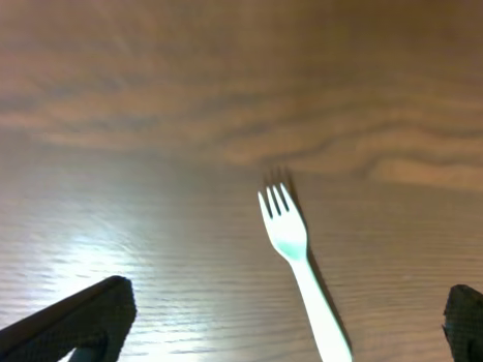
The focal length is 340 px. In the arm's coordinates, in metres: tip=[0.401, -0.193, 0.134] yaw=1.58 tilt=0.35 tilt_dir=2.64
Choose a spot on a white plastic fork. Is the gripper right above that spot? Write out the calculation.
White plastic fork: at (283, 222)
Where the gripper would land: (251, 208)
Error right in the image ≈ 0.023 m
Error up in the image ≈ -0.010 m
Image right, in the arm's axes = (cos(yaw), sin(yaw)) = (cos(1.58), sin(1.58)) = (-0.009, 1.000)
Image up, in the arm's axes = (-sin(yaw), cos(yaw)) = (-1.000, -0.009)
Move = error right * image right + error up * image up = 0.023 * (-0.009, 1.000) + (-0.010) * (-1.000, -0.009) = (0.010, 0.023) m
New position = tip + move = (0.401, -0.193) + (0.010, 0.023) = (0.411, -0.170) m
Distance to move = sqrt(0.010^2 + 0.023^2) = 0.025 m
Lined up (within 0.02 m)? 0.025 >= 0.02, so no
